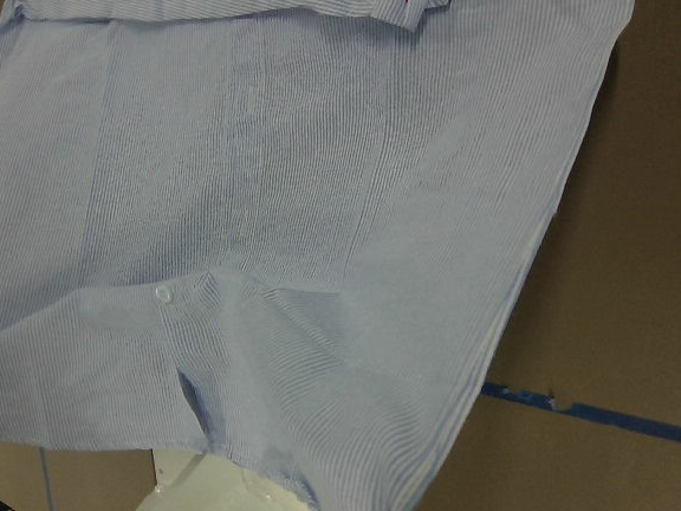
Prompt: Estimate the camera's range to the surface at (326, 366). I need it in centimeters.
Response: 25.6 cm.

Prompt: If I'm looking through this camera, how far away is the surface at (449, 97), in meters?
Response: 0.320 m.

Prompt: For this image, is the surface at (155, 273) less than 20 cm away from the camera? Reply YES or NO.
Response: NO.

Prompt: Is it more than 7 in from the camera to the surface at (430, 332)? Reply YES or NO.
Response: YES.

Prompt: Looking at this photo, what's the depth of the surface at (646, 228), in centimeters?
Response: 29.8 cm.

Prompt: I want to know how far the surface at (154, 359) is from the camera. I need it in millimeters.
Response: 322 mm.

